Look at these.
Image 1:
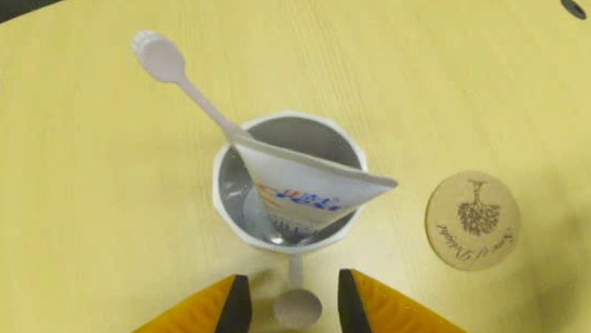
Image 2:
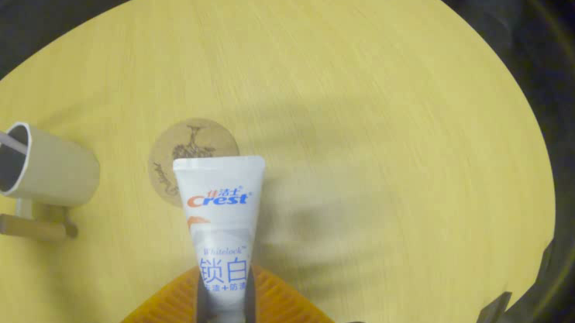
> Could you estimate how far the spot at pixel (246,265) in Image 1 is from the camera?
0.231 m
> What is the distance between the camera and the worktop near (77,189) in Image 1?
0.243 m
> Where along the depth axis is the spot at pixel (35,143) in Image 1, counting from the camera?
0.255 m
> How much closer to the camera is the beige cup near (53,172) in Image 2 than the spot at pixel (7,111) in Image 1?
0.116 m
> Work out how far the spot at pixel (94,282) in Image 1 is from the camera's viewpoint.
0.218 m
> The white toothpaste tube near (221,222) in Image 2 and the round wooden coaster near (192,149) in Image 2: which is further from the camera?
The round wooden coaster
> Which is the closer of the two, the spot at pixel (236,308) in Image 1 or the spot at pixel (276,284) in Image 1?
The spot at pixel (236,308) in Image 1
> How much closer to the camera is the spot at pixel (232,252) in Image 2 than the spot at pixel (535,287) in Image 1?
0.116 m
